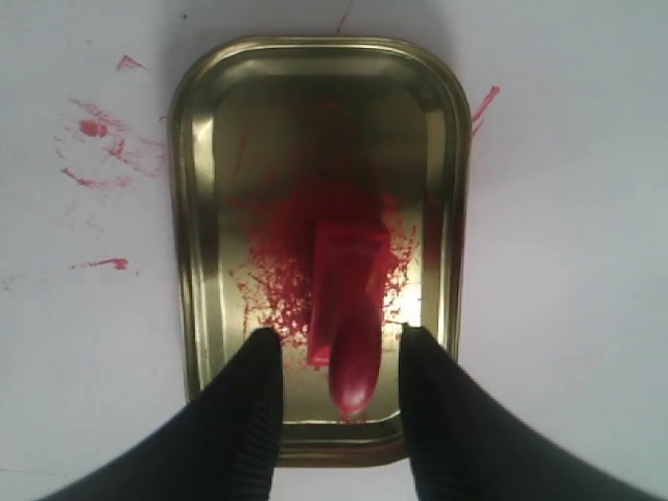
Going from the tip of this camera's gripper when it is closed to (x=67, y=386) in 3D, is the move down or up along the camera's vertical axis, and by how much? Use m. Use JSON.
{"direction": "down", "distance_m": 0.022}

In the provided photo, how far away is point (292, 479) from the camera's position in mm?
185

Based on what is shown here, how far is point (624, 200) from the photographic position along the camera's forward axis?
159mm

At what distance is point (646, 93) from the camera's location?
151 millimetres

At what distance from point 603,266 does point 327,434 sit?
0.106 metres

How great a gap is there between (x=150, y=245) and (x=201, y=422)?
3.74 inches

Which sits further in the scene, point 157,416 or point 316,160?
point 316,160

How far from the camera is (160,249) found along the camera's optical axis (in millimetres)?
163

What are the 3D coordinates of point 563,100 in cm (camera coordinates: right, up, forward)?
(6.7, 3.7, 15.2)

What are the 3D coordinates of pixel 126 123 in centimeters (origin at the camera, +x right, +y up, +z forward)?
(-6.1, 3.1, 15.4)

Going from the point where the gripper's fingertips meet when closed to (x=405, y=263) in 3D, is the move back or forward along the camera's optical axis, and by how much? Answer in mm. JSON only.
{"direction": "forward", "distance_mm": 44}

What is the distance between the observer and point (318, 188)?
0.517ft

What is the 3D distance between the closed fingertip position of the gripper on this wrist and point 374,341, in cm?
1.0

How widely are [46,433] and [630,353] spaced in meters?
0.201

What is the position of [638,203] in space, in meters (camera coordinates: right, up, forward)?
(0.093, 0.007, 0.159)

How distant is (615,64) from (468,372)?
0.108 metres

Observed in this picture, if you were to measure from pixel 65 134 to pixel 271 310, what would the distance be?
0.270 ft

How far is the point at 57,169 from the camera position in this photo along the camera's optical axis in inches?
6.19

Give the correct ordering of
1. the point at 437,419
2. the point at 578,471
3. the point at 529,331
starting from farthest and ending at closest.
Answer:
the point at 529,331 → the point at 437,419 → the point at 578,471

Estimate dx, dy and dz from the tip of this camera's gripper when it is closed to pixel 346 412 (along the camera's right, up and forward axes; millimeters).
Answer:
(2, -12, 2)

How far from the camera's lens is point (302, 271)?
16.4cm

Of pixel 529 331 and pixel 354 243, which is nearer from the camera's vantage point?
pixel 354 243

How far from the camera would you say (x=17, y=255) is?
164 mm

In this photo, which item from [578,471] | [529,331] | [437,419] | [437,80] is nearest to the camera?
[578,471]

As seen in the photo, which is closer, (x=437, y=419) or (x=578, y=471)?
(x=578, y=471)

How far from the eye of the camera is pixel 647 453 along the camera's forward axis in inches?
7.18

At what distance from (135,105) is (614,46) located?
139 millimetres
